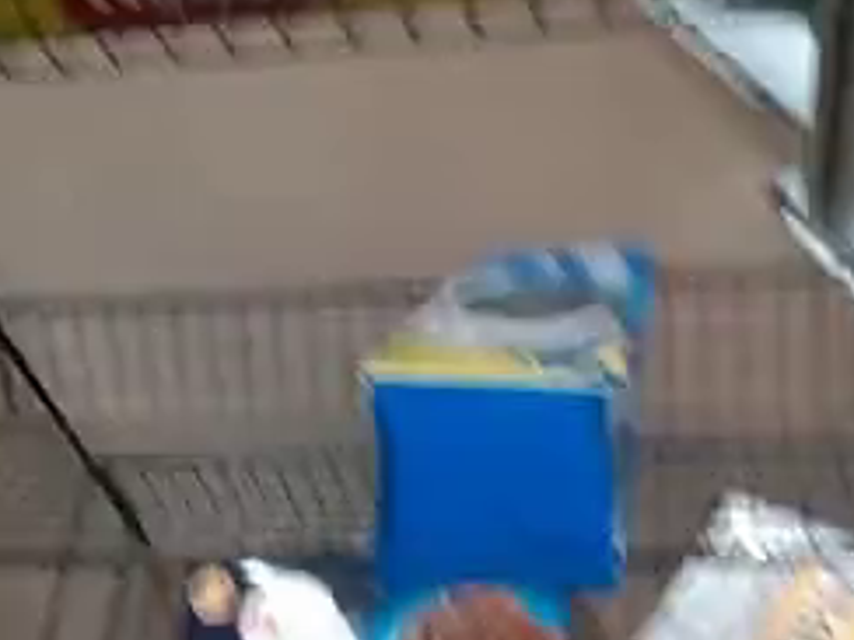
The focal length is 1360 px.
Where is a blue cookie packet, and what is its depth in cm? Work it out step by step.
Pixel: (505, 379)
Opposite edges: (376, 417), (628, 417)
Size in the image = 628 - 376 = 252 px
Real size ≈ 5.7 cm
Depth = focal length × real size / size in the image = 1360 × 5.7 / 252 = 30.8 cm
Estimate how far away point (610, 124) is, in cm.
73.9
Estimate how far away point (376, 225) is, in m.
0.73
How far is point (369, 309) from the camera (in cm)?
69.9
